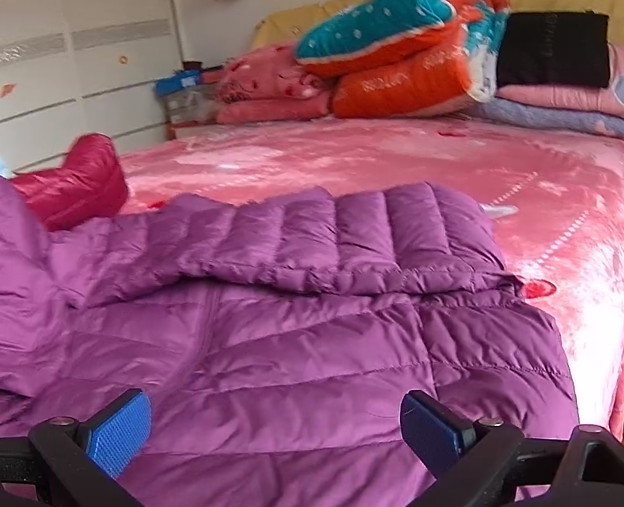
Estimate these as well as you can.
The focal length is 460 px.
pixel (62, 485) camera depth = 2.4 inches
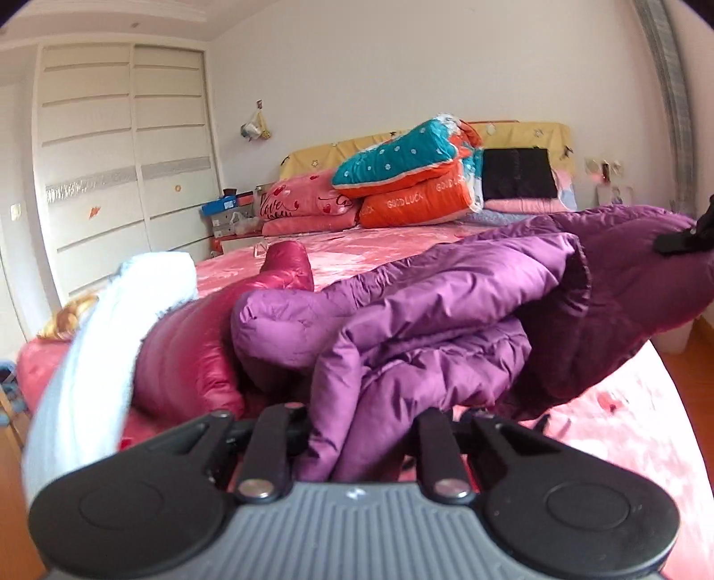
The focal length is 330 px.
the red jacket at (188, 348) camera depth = 11.4 inches
